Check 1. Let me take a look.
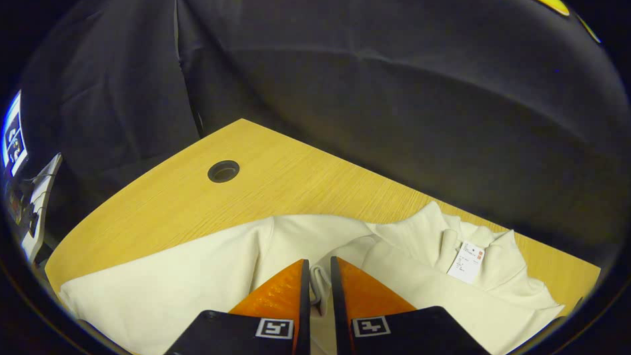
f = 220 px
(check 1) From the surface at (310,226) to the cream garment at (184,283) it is 152 mm.
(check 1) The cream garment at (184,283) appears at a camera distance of 159 mm.
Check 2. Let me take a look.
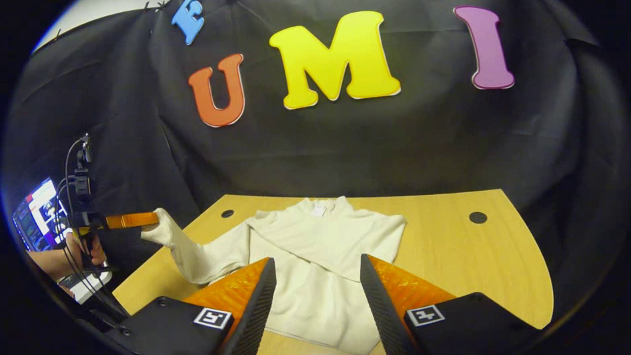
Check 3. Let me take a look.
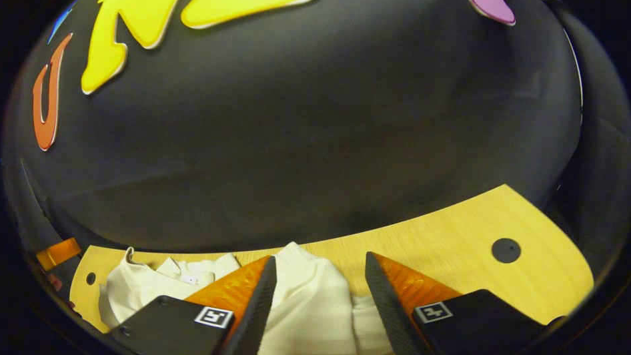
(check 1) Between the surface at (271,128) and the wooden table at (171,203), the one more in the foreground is the wooden table at (171,203).
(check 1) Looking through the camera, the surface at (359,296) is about 91 mm away.
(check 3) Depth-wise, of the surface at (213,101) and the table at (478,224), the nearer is the surface at (213,101).
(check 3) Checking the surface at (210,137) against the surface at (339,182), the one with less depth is the surface at (210,137).
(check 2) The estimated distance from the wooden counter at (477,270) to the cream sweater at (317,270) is 354 mm.
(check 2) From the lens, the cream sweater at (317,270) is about 427 mm away.
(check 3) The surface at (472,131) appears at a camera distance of 259 mm.
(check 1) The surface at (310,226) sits 220 mm from the camera.
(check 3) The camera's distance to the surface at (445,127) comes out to 252 mm.
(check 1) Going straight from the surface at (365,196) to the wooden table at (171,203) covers 273 mm.
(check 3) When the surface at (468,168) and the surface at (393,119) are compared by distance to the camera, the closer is the surface at (393,119).
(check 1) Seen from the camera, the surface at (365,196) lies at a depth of 278 mm.
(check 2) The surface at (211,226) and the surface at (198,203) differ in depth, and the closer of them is the surface at (211,226).
